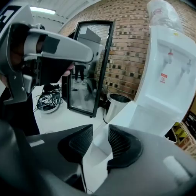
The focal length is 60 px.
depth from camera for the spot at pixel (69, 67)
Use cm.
It's roughly 9.9 cm from the lens.

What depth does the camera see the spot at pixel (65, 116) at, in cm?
I'd estimate 59.3 cm.

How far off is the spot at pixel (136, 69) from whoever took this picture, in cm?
Approximately 51.4 cm.

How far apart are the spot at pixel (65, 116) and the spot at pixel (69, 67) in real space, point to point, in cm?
Around 63.8 cm, point to point.

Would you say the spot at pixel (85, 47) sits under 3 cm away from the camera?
No.

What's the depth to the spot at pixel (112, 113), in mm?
Roughly 565 mm from the viewpoint.

